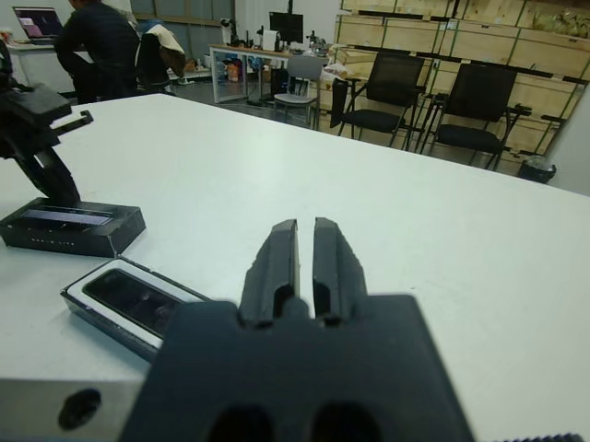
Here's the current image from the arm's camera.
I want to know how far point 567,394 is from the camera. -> Looking through the camera, point 567,394 is about 0.183 m away.
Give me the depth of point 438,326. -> Seen from the camera, point 438,326 lies at a depth of 0.223 m.
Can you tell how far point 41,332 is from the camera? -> Measured from the camera, point 41,332 is 0.188 m away.
